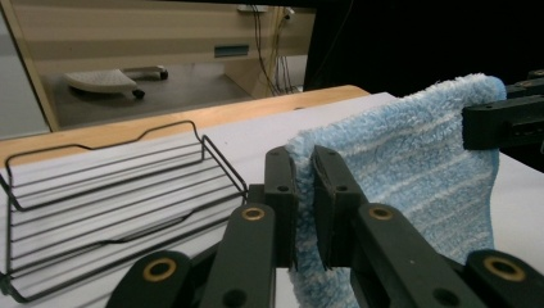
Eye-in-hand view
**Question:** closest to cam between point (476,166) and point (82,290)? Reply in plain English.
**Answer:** Of point (476,166) and point (82,290), the camera is closer to point (476,166).

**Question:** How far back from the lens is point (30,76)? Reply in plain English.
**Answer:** Relative to the camera, point (30,76) sits at a depth of 1079 millimeters.

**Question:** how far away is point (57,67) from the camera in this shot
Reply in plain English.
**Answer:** Relative to the camera, point (57,67) sits at a depth of 1125 millimeters.

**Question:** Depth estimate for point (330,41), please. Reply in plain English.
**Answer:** From where the picture was taken, point (330,41) is about 1444 millimeters away.

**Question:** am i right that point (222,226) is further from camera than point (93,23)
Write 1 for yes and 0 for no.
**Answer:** 0

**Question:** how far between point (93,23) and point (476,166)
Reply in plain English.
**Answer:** Straight-line distance, point (93,23) to point (476,166): 1389 millimeters.

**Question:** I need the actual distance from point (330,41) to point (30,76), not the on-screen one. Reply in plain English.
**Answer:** Measured in 3D, the distance from point (330,41) to point (30,76) is 1329 millimeters.

